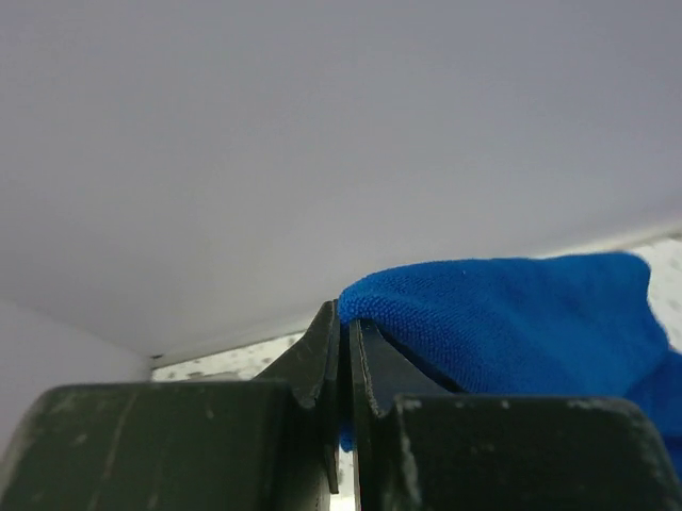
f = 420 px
Input: I'd like to know which is nearer the camera: point (237, 192) or point (183, 422).
Output: point (183, 422)
Input: What distance is there between point (517, 89) and point (252, 83)? In inches, please. Roughly is fine. Write numbers in words.
Output: eleven inches
Input: Point (237, 192) is how far from point (183, 422)? In inches, please. Roughly is fine. Write numbers in words.
Output: twenty-one inches
Input: How far back from the lens is point (517, 89)? In inches, please. Roughly is fine. Write numbers in words.
Output: seventeen inches
Input: Is distance camera to point (440, 84) smaller than 30 inches? True or false?
Output: true
Input: How far is it from point (433, 101) over to point (664, 73)? In inches, please. Roughly is fine. Write numbers in words.
Output: nine inches
Input: Please report the distance between the lens and point (433, 101). In inches, please. Roughly is fine. Write numbers in words.
Output: seventeen inches
